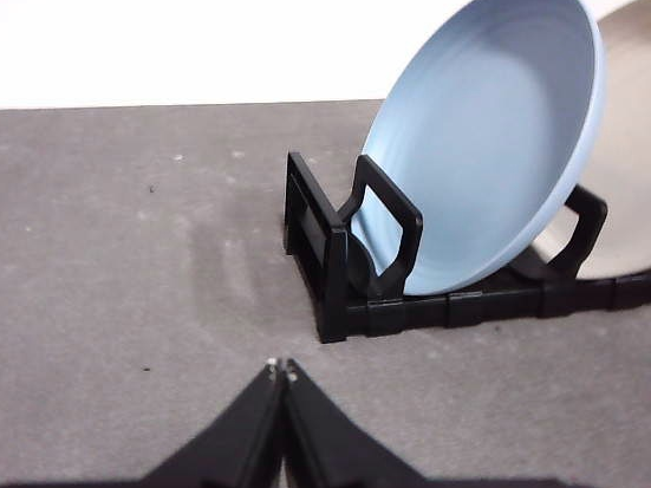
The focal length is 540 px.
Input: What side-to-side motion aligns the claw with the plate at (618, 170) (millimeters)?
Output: Around 230 millimeters to the right.
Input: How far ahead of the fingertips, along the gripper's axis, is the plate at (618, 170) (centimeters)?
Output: Looks like 25.4 centimeters.
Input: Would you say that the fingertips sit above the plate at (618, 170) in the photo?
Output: No.
